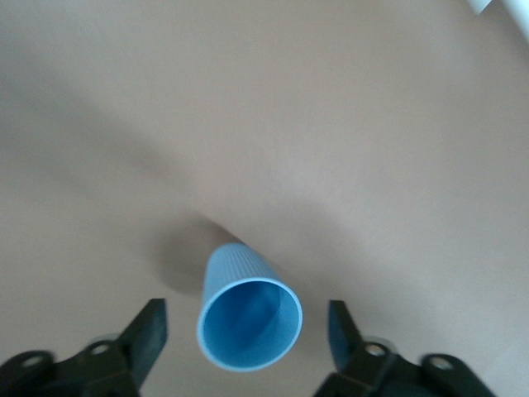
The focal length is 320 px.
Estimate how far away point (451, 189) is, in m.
0.37
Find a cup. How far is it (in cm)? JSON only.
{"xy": [250, 318], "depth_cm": 27.8}
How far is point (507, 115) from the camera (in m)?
0.36
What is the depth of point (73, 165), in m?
0.27
